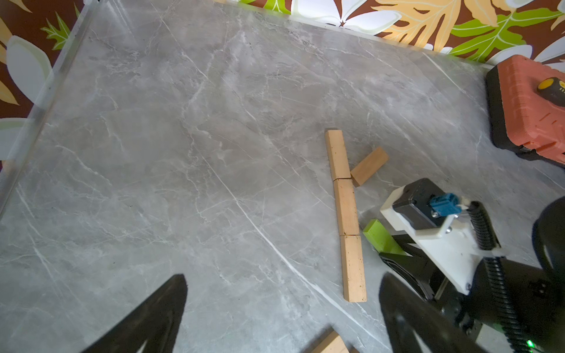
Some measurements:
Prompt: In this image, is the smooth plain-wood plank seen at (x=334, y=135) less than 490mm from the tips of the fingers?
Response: Yes.

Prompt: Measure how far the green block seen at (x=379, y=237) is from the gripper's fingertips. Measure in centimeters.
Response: 23

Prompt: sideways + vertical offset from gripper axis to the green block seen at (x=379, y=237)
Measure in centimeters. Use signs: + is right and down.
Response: (14, 11)

